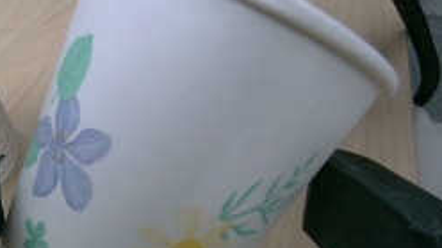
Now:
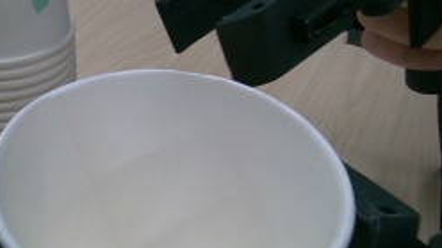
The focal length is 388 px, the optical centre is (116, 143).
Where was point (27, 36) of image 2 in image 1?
out of view
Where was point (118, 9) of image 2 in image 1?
out of view
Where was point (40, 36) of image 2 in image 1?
out of view
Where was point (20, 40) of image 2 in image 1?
out of view
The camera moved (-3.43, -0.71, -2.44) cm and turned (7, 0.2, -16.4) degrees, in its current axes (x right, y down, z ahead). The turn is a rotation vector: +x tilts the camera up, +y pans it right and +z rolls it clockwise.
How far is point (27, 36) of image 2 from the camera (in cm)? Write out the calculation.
Same point in image 1: out of view, so can't triangulate
Depth ≈ 16.1 cm
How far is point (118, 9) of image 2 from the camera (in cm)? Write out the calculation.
Same point in image 1: out of view, so can't triangulate
Depth ≈ 47.2 cm
